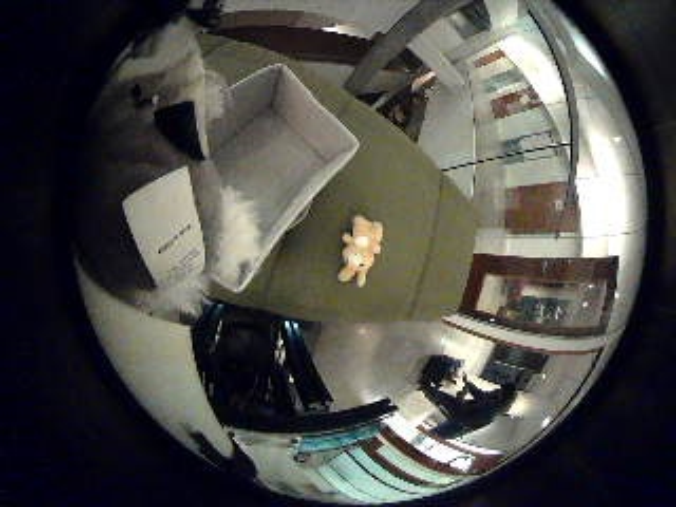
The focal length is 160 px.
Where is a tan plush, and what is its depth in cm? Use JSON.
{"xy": [362, 248], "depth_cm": 39.3}
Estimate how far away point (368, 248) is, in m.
0.393
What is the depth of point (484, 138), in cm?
214.5
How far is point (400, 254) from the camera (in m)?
0.554
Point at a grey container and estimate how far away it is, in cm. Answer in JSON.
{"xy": [282, 144], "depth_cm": 34.7}
